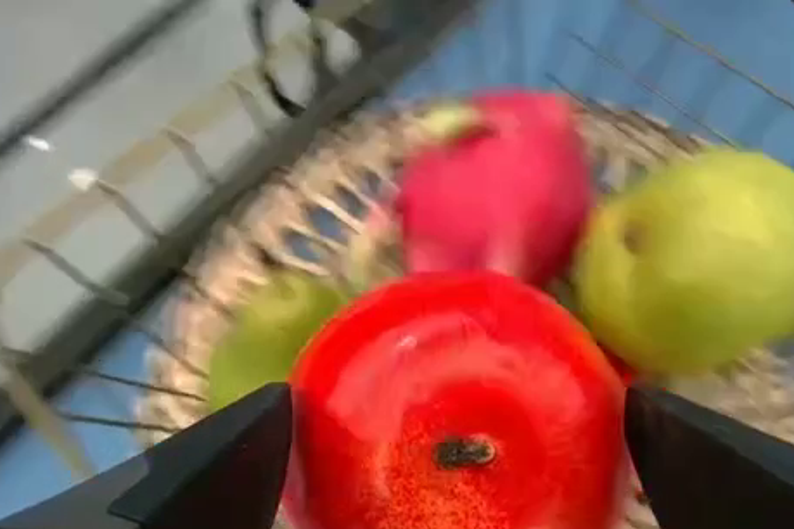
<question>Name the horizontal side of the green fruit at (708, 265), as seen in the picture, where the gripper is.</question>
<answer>Left.</answer>
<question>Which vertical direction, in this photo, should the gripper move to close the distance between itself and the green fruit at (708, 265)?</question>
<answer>Up.</answer>
